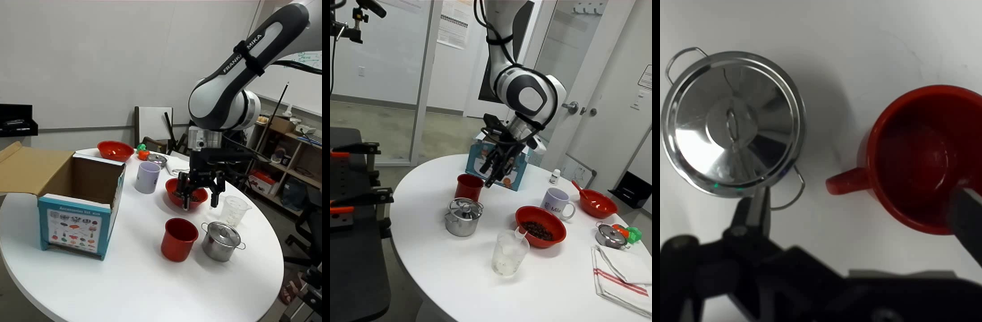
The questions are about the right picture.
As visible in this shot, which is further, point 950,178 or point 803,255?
point 950,178

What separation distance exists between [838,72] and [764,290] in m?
0.224

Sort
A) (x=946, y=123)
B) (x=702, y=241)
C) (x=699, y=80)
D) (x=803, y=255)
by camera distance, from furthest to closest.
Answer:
1. (x=702, y=241)
2. (x=946, y=123)
3. (x=699, y=80)
4. (x=803, y=255)

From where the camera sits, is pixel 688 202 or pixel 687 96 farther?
pixel 688 202

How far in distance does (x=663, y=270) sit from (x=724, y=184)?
0.129 m

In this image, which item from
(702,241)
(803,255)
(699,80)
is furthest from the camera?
(702,241)

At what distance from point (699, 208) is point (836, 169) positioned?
0.125 meters

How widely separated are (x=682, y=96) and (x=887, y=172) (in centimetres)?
17.1

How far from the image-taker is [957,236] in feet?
0.520

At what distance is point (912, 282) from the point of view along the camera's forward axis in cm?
9.7

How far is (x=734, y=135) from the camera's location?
0.712 ft

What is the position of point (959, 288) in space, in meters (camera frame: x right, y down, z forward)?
(0.039, 0.036, 0.096)

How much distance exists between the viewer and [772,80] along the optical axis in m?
0.216

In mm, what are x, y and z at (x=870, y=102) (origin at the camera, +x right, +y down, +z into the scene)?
(42, -51, 286)

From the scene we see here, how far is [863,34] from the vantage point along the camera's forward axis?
0.940ft

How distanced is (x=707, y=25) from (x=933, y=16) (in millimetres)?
195

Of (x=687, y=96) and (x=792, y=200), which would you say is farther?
(x=792, y=200)

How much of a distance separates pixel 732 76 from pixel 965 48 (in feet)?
0.654

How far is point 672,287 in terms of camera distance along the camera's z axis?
8.4 cm

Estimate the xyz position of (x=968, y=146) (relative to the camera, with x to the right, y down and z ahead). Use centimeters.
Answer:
(10.7, -1.0, 24.9)

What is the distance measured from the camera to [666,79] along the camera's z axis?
0.282 meters

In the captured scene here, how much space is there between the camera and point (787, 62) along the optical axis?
0.933ft

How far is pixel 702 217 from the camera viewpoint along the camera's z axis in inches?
11.06
